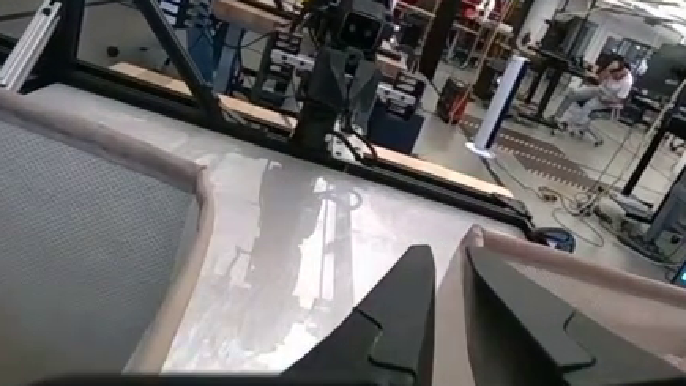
Prompt: Would you say pixel <355, 207> lies more than 400 mm from where the camera is? Return a boolean.
Response: True

Prompt: Estimate the real-world distance between pixel <677, 243> and pixel <355, 207>.
Response: About 3854 mm.

Prompt: I need to know which is nearer the camera, pixel <677, 243> or pixel <278, 285>.
Response: Pixel <278, 285>.

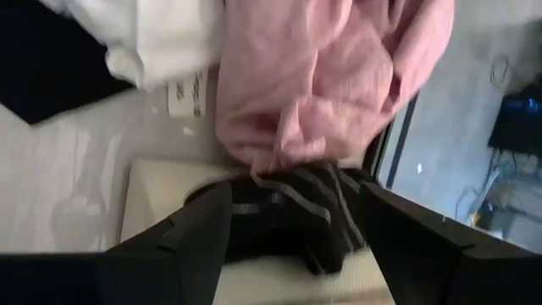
Prompt: Would you say pixel <274, 174> lies more than 90 mm from where the camera is? Return a boolean.
Response: True

Prompt: Estimate the real-world distance between pixel <465, 177> and pixel <329, 204>.
Response: About 2553 mm.

